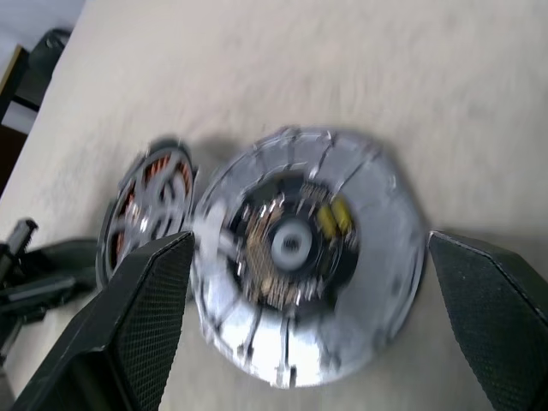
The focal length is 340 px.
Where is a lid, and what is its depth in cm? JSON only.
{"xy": [304, 248], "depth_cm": 12.2}
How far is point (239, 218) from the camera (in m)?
0.138
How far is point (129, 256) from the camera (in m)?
0.078
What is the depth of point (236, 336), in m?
0.125
